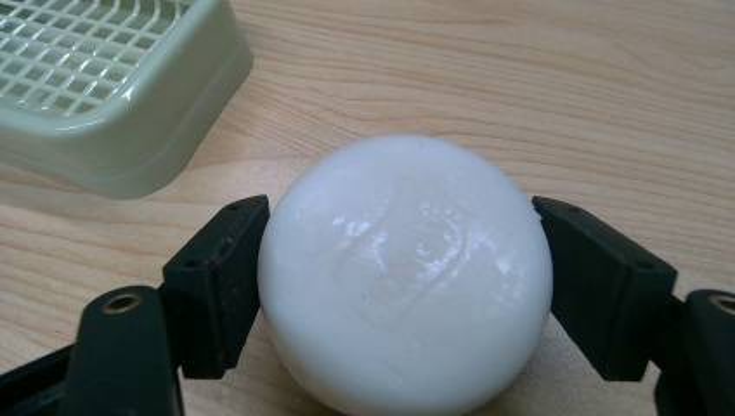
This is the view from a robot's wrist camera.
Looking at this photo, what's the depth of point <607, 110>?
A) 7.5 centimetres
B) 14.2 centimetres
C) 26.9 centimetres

B

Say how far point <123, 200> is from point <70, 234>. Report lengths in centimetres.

1.9 centimetres

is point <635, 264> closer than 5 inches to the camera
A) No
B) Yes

B

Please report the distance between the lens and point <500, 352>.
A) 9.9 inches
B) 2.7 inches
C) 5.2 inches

B

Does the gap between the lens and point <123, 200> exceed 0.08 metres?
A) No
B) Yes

B

